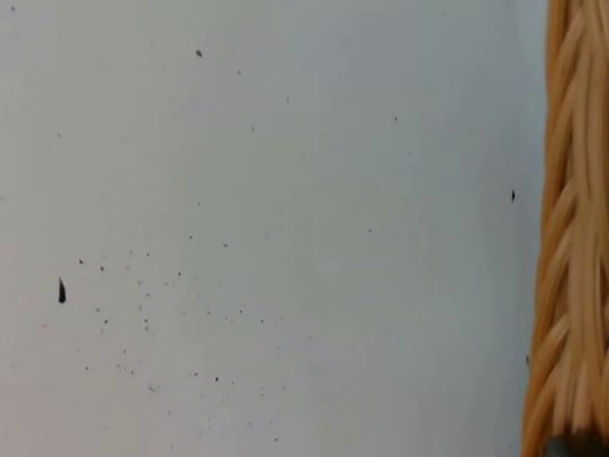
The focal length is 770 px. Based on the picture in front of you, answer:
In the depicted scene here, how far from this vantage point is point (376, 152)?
252mm

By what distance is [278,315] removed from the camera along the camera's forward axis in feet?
0.77

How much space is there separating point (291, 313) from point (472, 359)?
7.4 cm

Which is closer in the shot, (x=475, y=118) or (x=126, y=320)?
(x=126, y=320)

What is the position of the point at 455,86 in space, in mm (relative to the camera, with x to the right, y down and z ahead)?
(52, -49, 267)

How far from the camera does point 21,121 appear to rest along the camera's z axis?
206mm

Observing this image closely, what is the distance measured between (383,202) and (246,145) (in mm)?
51

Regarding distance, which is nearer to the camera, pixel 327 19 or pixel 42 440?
pixel 42 440

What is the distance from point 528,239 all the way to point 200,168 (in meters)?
0.13

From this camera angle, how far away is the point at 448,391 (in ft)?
0.87

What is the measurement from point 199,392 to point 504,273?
120 mm

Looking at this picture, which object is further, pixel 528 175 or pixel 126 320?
pixel 528 175

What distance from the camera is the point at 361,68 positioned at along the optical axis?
9.83 inches

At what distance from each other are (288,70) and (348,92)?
2.2 cm

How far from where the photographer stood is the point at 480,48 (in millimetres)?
273

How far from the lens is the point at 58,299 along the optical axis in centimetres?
20.9

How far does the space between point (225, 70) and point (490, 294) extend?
122mm

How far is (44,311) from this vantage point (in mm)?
207

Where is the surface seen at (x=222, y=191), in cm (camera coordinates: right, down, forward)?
(-2.4, -1.1, 22.8)

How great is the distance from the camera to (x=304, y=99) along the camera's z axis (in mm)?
240

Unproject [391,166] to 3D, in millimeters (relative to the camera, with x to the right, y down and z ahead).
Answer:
(29, -21, 254)
